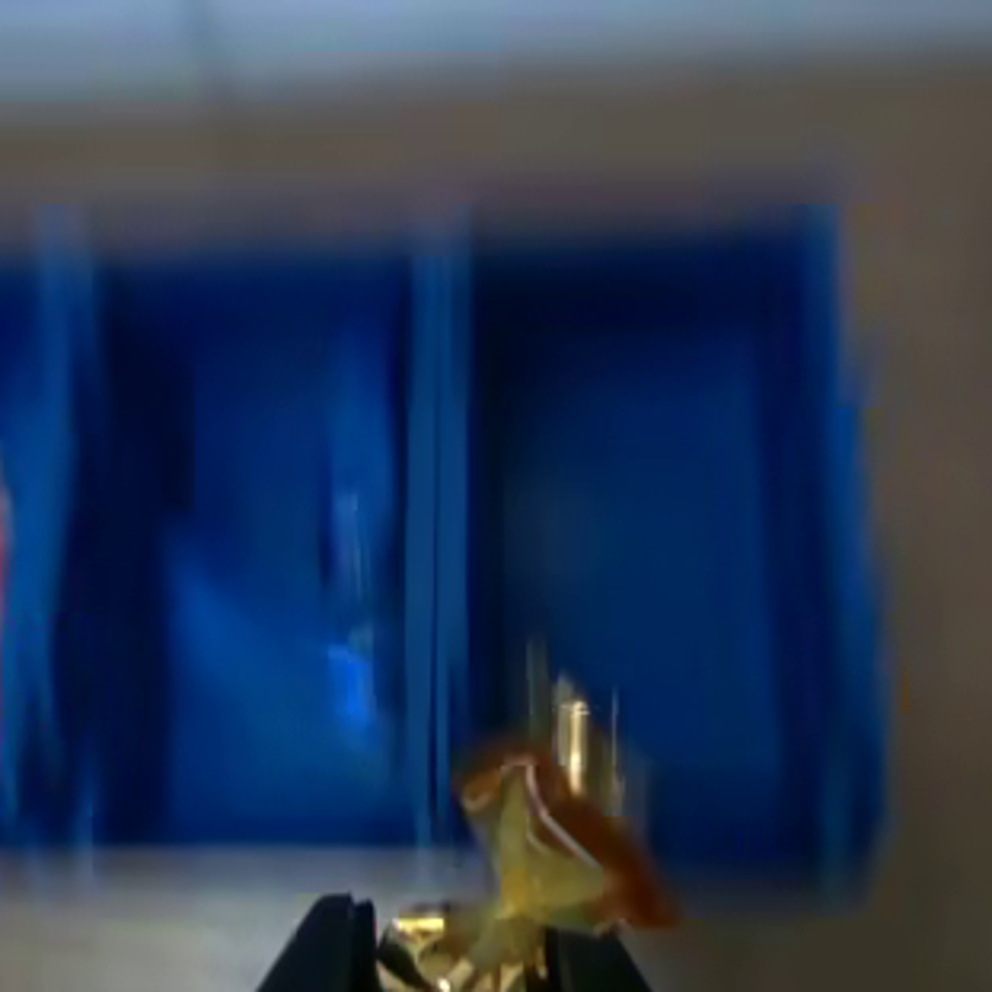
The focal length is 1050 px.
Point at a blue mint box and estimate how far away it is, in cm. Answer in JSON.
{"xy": [240, 665], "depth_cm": 31.2}
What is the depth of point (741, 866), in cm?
26.4
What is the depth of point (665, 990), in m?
0.286
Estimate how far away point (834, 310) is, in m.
0.250
